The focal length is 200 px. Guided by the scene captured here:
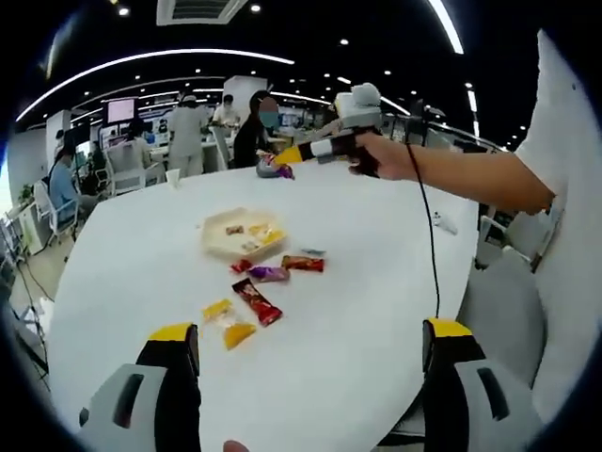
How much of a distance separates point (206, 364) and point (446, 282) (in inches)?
20.12

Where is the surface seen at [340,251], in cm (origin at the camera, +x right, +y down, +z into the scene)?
(8.0, 4.9, 46.7)

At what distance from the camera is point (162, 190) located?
0.721 meters

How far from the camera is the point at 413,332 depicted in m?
0.274

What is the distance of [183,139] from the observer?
1738mm

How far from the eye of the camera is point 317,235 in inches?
20.42

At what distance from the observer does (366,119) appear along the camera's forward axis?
262 millimetres

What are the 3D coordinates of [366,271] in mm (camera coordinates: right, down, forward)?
(128, 87, 411)

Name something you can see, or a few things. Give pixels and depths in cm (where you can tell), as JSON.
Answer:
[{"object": "packet", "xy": [285, 171]}, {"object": "pale container", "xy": [243, 234], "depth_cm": 47.7}, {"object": "chair", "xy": [499, 302]}]

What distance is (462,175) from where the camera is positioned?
224 millimetres

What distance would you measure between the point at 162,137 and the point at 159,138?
100mm

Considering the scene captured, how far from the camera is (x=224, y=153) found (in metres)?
1.215

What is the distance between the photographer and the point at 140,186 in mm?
1409

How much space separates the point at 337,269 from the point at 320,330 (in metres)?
0.153

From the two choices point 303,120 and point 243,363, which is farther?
point 303,120

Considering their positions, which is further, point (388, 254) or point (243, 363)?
point (388, 254)

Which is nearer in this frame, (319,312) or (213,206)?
(319,312)

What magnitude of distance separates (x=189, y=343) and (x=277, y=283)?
289mm
